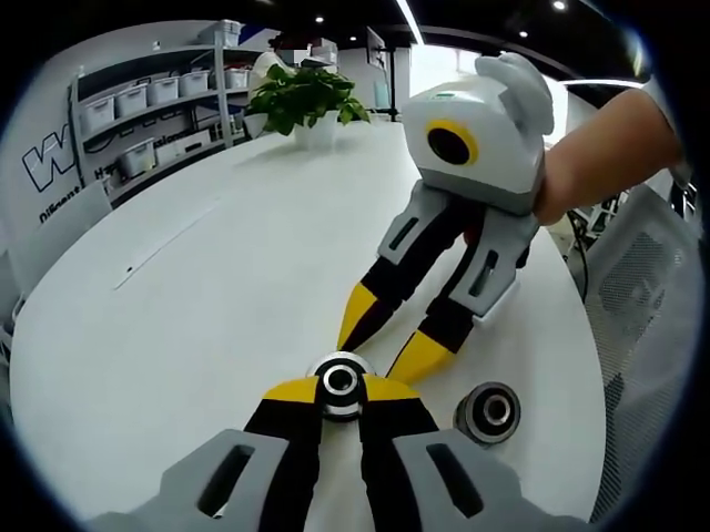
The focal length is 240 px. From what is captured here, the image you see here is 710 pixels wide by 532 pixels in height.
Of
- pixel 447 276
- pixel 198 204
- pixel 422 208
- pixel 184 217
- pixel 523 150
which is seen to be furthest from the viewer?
pixel 198 204

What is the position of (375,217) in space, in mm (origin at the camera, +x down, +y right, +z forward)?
(-69, 33, 302)

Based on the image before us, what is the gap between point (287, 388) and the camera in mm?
91

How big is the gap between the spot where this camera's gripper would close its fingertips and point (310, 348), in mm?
56

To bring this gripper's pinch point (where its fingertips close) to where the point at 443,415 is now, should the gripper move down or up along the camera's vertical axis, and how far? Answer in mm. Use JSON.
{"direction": "down", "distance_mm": 32}

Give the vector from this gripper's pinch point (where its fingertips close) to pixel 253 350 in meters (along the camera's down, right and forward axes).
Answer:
(0.001, -0.076, 0.042)

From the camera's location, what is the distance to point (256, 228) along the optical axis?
0.952ft

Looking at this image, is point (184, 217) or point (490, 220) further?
point (184, 217)

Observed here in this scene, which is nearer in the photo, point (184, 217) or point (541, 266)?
point (541, 266)

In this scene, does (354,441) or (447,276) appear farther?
(447,276)

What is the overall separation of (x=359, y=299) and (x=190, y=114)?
3.00 m

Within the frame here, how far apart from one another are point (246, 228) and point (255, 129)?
113.0 centimetres

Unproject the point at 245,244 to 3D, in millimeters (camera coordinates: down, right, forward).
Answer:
(-32, -127, 264)

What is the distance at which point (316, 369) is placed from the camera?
0.13 metres

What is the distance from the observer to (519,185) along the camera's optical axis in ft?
0.25

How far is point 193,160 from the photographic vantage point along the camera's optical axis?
192.9 centimetres

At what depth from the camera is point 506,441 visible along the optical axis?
0.10 meters

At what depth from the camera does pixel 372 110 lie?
1.62 meters

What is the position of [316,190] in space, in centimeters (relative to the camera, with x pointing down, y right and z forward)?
(-13.8, -5.8, 38.4)

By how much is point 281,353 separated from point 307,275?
84 millimetres

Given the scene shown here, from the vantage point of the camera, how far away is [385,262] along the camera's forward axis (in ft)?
0.48

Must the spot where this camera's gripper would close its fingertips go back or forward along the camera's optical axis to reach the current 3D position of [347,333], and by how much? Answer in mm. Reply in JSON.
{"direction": "forward", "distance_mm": 29}

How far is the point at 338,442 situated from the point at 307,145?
2.468ft

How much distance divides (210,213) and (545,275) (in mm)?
503

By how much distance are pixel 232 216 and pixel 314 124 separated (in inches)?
17.77

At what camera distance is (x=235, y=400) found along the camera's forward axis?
4.98 inches

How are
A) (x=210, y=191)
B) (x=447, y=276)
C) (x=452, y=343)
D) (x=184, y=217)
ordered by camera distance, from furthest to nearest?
(x=210, y=191) → (x=184, y=217) → (x=447, y=276) → (x=452, y=343)
